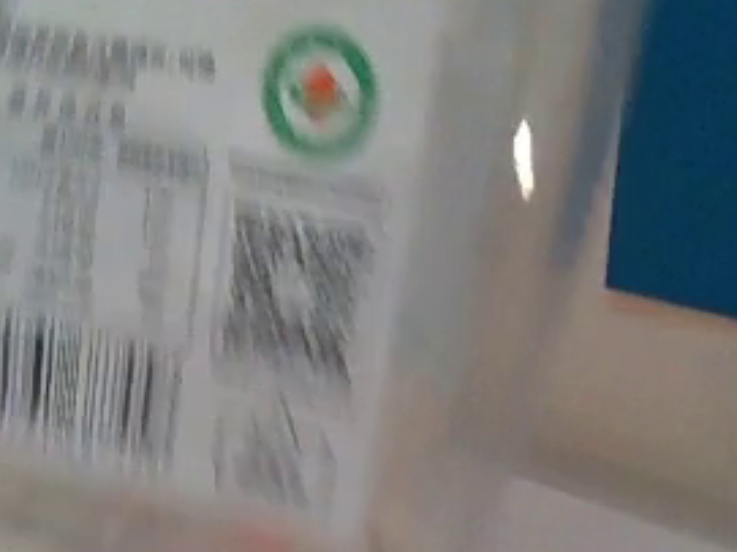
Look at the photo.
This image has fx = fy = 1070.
measured depth of the point at x=629, y=428: 78.2 cm
viewer distance to the point at x=496, y=507: 73.2 cm
the point at x=719, y=69 depth value: 66.4 cm
